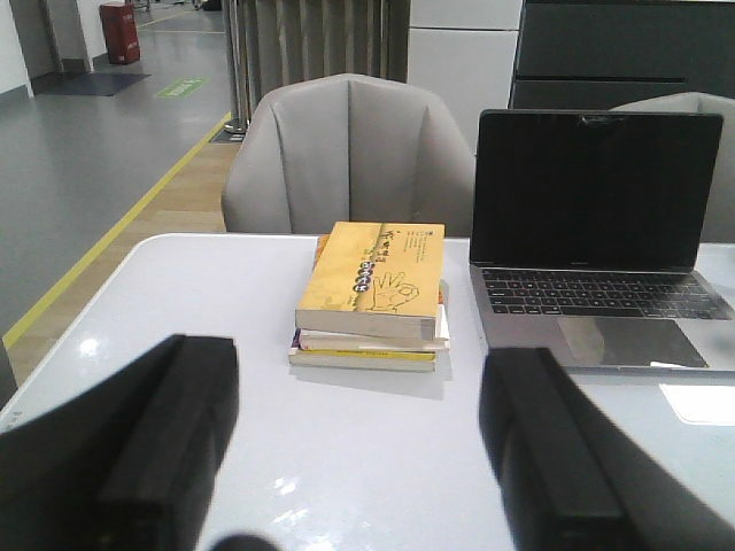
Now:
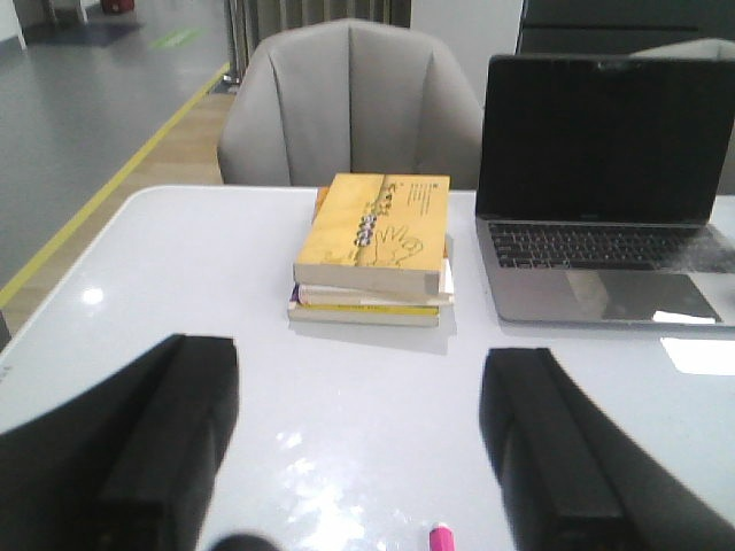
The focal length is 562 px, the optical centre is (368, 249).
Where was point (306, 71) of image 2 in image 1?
[307, 125]
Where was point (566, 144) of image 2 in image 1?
[555, 194]
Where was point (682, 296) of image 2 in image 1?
[669, 342]
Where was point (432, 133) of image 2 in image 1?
[428, 183]
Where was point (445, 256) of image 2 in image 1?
[440, 302]
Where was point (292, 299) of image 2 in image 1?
[293, 344]
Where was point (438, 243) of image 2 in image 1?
[433, 290]
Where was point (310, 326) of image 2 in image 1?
[310, 371]
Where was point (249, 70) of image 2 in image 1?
[253, 122]
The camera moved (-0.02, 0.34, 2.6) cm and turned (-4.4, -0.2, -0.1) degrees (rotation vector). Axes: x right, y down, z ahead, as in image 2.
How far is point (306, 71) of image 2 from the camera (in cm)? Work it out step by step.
Match in image 1: (307, 125)
Lens distortion: small
With the camera's turn undone = (307, 125) rotated by (4.4, 0.2, 0.1) degrees = (308, 79)
Disparity in y = 79 - 71 = 8 px, too small to triangulate
Depth by eye ~ 102.4 cm
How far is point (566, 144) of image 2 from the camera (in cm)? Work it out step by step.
Match in image 1: (555, 194)
Lens distortion: small
With the camera's turn undone = (555, 194) rotated by (4.4, 0.2, 0.1) degrees = (559, 150)
Disparity in x = 559 - 566 = -7 px, too small to triangulate
Depth by eye ~ 70.0 cm
